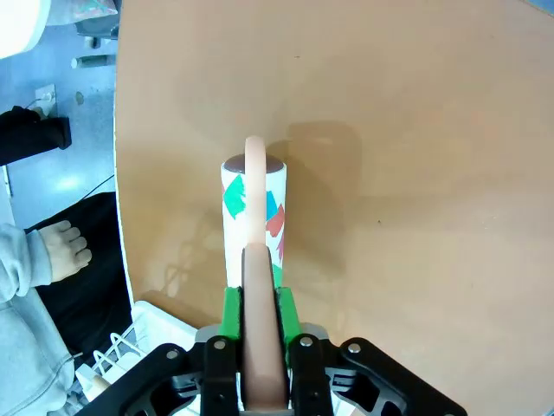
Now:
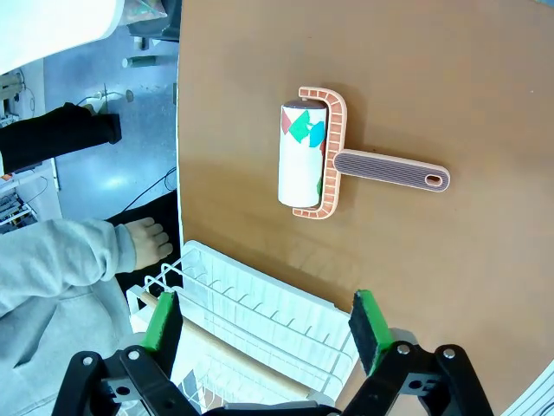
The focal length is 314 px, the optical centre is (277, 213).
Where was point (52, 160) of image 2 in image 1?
[4, 167]
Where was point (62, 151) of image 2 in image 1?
[12, 158]
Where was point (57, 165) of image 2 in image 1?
[9, 171]
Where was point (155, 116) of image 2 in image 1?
[105, 121]
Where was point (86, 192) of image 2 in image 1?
[38, 199]
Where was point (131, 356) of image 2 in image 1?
on the gripper
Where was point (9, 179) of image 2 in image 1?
out of view
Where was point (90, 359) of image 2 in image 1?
on the gripper
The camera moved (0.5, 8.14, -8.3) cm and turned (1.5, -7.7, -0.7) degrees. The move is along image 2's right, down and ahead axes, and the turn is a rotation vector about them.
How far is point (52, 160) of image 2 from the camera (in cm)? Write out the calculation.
In image 1: (4, 167)
Lens distortion: too large to triangulate
Estimated depth: about 193.6 cm
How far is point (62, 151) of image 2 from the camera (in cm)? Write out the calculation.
In image 1: (12, 158)
Lens distortion: too large to triangulate
Estimated depth: about 128.3 cm
